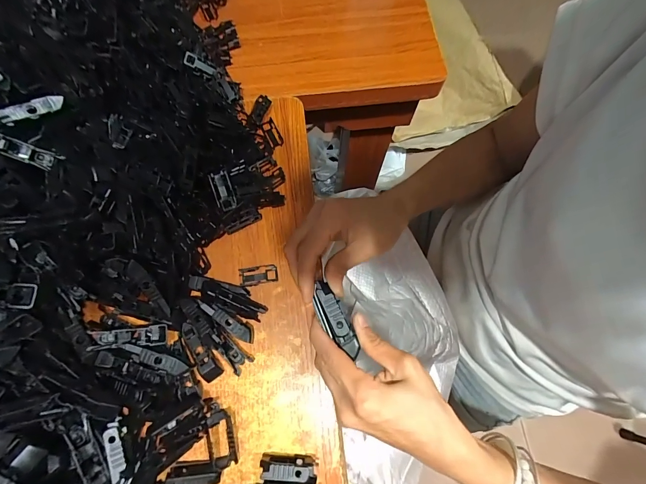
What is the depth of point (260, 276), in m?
0.346
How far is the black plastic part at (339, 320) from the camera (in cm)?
25.4
